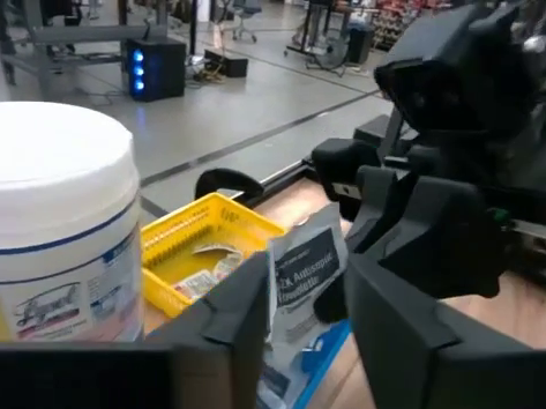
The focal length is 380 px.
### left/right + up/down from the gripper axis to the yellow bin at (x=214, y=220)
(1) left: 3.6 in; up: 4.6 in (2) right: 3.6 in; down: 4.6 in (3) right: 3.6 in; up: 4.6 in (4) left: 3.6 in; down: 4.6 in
(4) left: 3.6 in; down: 4.6 in

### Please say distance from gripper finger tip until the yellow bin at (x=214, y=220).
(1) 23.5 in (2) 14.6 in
(2) 14.6 in

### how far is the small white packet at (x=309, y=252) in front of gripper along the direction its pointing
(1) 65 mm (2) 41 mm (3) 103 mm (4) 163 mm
(2) 41 mm

